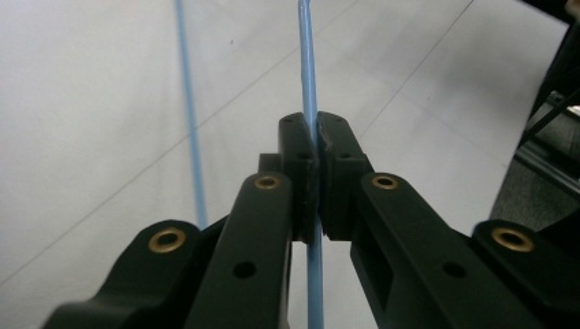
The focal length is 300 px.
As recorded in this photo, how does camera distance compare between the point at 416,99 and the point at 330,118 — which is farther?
the point at 416,99

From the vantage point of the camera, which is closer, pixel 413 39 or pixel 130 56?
pixel 130 56

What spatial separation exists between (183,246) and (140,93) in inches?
7.32

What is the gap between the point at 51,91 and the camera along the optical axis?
200 mm

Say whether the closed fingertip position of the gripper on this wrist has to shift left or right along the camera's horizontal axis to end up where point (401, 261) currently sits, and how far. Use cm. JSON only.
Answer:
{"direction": "right", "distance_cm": 1.7}

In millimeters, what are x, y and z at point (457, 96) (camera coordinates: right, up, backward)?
(152, 61, -267)

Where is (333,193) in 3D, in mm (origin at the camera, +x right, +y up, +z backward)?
(13, -9, -87)

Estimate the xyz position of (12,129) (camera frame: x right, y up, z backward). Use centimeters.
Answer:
(-17.2, 2.2, -18.3)

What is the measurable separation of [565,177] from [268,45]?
1411 millimetres

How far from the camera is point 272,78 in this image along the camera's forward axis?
0.24 meters

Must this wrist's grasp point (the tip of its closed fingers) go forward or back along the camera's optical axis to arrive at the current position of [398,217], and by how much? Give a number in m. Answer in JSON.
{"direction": "back", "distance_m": 0.041}

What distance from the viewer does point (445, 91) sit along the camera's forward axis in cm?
26.7

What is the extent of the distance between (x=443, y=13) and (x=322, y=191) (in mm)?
330

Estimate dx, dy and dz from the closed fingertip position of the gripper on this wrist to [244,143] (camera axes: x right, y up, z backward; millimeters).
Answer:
(-37, 10, -101)

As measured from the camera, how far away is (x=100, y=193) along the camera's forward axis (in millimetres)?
175

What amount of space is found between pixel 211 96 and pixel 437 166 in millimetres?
180

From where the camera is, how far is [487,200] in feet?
0.72

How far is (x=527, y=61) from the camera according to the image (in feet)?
1.01

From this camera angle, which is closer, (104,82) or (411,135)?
(104,82)

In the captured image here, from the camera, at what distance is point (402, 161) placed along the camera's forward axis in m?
0.22

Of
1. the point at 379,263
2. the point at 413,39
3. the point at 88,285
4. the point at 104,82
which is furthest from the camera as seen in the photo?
the point at 413,39

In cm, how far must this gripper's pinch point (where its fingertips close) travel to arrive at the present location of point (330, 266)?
10.0

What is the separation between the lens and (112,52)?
22.4cm

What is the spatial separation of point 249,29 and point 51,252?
0.22 metres

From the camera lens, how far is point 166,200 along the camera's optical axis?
18.1cm

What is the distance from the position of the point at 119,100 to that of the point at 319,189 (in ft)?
0.59

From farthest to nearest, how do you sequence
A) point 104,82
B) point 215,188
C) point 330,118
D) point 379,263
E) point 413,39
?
point 413,39 > point 104,82 > point 215,188 > point 330,118 > point 379,263
